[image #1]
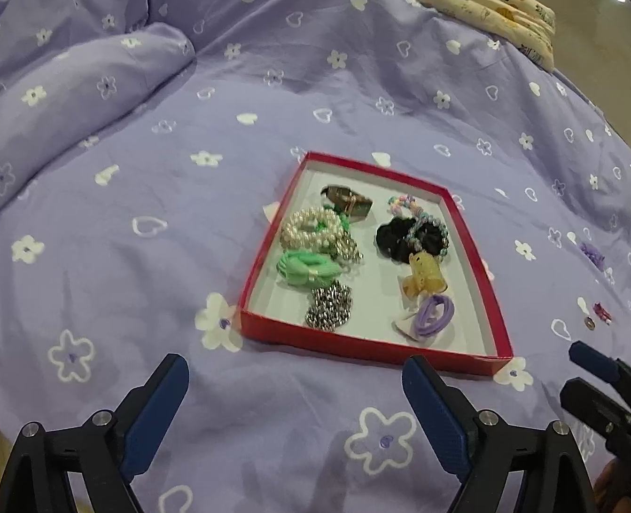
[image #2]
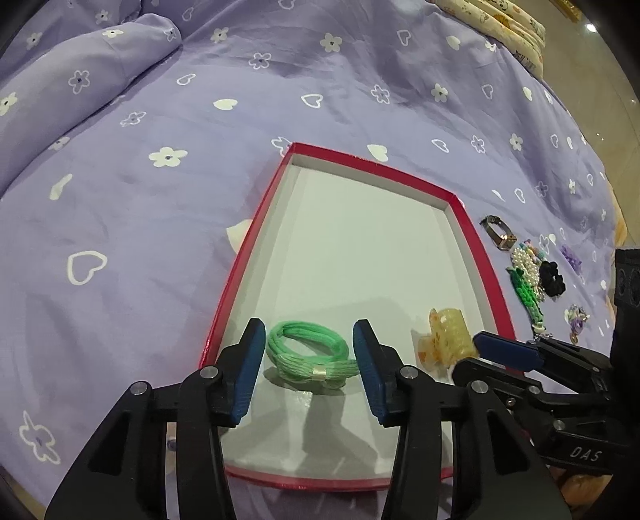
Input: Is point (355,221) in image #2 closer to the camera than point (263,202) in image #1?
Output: Yes.
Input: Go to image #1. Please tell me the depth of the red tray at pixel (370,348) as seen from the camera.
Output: Approx. 17.9 centimetres.
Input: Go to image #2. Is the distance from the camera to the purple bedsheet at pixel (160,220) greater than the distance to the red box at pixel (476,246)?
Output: No.
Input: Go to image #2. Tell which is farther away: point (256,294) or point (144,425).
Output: Point (256,294).
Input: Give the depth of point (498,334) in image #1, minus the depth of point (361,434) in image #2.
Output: 9.4 centimetres.
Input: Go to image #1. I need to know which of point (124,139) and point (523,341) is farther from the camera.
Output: Point (124,139).
